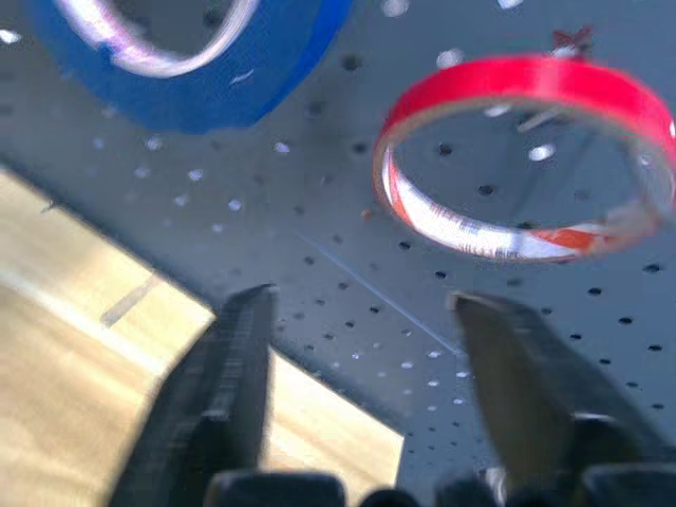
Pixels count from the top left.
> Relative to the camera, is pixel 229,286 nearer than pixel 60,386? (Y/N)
N.
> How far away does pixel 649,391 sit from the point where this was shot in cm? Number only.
22.8
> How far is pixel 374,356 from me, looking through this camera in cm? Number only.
28.5
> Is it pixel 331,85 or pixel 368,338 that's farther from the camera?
pixel 368,338
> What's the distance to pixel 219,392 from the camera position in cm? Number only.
6.6
